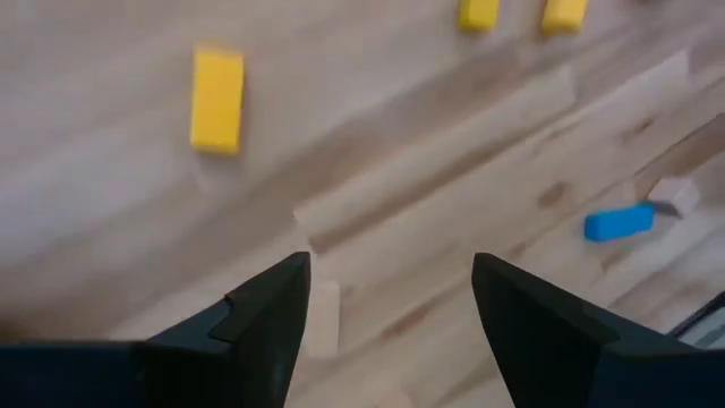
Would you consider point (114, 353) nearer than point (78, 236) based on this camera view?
Yes

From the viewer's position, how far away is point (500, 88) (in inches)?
12.33

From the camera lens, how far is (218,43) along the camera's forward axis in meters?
0.240

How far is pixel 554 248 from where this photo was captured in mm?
367

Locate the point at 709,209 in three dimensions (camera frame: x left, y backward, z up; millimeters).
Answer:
(-407, -429, -2)

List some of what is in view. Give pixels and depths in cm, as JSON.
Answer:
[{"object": "plain tan bar", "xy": [326, 320], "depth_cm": 30.4}, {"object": "blue bar", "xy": [620, 222], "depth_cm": 36.9}, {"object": "yellow bar", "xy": [218, 99], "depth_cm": 23.6}]

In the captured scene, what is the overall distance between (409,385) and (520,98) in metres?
0.281

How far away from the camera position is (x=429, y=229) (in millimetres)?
318

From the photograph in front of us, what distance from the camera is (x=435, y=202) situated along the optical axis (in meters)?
0.315

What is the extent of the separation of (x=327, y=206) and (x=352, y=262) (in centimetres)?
5.2

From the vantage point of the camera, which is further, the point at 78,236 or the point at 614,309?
the point at 614,309

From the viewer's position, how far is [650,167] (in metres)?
0.387

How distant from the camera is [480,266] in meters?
0.101

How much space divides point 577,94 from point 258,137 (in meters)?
0.290

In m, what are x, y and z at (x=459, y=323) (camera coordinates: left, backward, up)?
(-0.090, -0.348, -0.110)

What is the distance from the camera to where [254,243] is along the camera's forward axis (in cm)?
27.3

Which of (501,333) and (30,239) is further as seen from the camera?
(30,239)

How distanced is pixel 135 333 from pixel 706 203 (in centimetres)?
59.5
